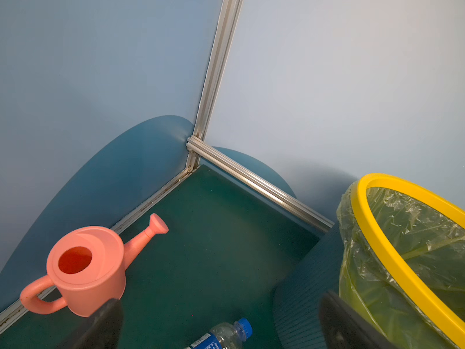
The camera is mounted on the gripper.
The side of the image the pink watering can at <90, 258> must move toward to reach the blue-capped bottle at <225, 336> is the right.
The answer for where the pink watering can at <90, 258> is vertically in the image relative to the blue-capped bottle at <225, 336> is up.
